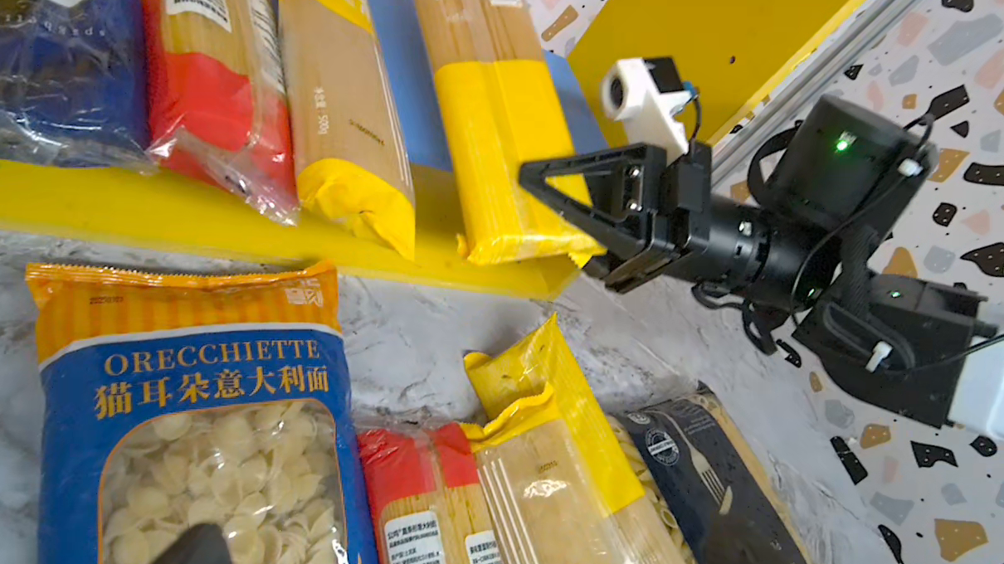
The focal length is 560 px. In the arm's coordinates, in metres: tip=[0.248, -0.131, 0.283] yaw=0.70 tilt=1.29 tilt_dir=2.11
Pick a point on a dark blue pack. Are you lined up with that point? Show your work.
Dark blue pack: at (30, 42)
Where the gripper would land if it went straight down: below the image
Error right in the image ≈ -0.154 m
Error up in the image ≈ 0.193 m
Image right, in the arm's axes = (cos(yaw), sin(yaw)) = (cos(0.70), sin(0.70)) = (0.765, 0.644)
Image up, in the arm's axes = (-sin(yaw), cos(yaw)) = (-0.644, 0.765)
Move = error right * image right + error up * image up = -0.154 * (0.765, 0.644) + 0.193 * (-0.644, 0.765) = (-0.242, 0.048) m
New position = tip + move = (0.248, -0.131) + (-0.242, 0.048) = (0.006, -0.083) m
Distance to move = sqrt((-0.242)^2 + 0.048^2) = 0.247 m
Lined up (within 0.02 m)? 0.247 >= 0.02, so no
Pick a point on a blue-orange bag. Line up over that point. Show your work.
Blue-orange bag: at (193, 395)
Where the gripper would land if it went straight down: below the image
Error right in the image ≈ -0.045 m
Error up in the image ≈ 0.128 m
Image right, in the arm's axes = (cos(yaw), sin(yaw)) = (cos(0.70), sin(0.70)) = (0.765, 0.644)
Image up, in the arm's axes = (-sin(yaw), cos(yaw)) = (-0.644, 0.765)
Move = error right * image right + error up * image up = -0.045 * (0.765, 0.644) + 0.128 * (-0.644, 0.765) = (-0.117, 0.069) m
New position = tip + move = (0.248, -0.131) + (-0.117, 0.069) = (0.131, -0.062) m
Distance to move = sqrt((-0.117)^2 + 0.069^2) = 0.136 m
Already lined up (within 0.02 m)? 0.136 >= 0.02, so no
